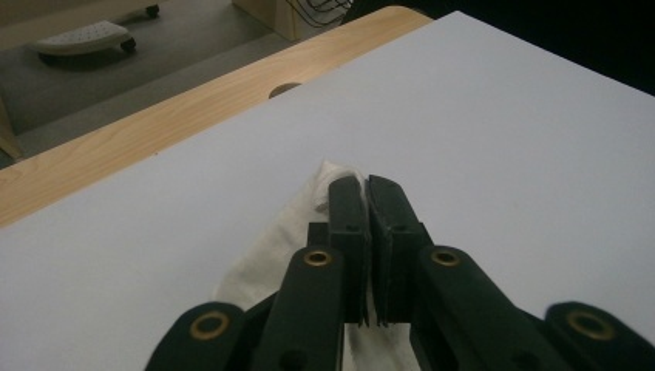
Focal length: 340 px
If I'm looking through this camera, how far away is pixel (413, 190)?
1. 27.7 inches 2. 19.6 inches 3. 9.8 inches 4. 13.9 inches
3
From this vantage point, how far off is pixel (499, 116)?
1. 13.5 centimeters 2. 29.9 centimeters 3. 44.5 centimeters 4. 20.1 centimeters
2
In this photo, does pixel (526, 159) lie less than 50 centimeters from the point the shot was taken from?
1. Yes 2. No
1
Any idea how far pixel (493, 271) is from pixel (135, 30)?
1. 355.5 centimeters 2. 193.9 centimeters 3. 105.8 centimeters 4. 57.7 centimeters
2
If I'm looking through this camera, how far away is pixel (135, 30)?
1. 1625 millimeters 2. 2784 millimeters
1
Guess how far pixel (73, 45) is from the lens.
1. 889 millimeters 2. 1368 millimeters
2
